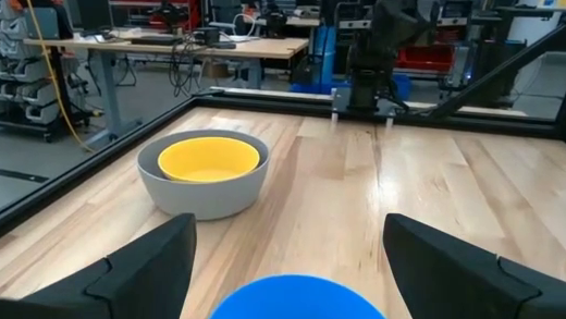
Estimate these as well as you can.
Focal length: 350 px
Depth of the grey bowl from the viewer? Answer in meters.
Around 0.36 meters.
